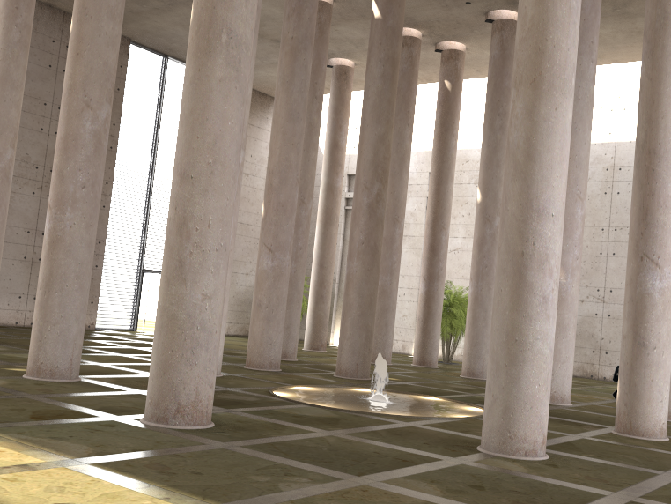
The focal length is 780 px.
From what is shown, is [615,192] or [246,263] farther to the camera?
[246,263]

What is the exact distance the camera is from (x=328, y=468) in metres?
7.73

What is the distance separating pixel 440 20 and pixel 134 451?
1884 cm

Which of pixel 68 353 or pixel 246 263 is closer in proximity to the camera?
pixel 68 353

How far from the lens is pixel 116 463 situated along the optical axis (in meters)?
7.16

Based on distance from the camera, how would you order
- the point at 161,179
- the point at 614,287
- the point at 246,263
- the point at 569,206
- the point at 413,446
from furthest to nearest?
the point at 246,263, the point at 161,179, the point at 614,287, the point at 569,206, the point at 413,446

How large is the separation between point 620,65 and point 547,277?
2039 centimetres

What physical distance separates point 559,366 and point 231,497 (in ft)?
37.6

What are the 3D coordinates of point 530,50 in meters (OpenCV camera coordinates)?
(2.45, -2.53, 9.70)

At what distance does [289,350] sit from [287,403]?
932 cm

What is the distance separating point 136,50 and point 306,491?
2538 cm

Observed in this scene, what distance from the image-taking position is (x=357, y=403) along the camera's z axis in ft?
43.8

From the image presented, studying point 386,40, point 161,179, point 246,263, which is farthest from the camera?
point 246,263

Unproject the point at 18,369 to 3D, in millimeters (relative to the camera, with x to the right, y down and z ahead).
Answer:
(-5437, 2024, 13748)

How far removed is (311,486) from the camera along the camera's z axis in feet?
22.6

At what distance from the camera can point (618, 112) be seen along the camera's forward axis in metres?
26.7

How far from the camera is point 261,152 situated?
3408 centimetres

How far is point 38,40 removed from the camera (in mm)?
25834

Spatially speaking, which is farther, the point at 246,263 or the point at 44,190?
the point at 246,263

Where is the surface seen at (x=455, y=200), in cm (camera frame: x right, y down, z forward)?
(471, -202, 3038)

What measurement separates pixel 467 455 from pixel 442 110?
17.6 m

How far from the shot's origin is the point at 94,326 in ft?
91.3

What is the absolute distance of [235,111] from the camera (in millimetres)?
9693
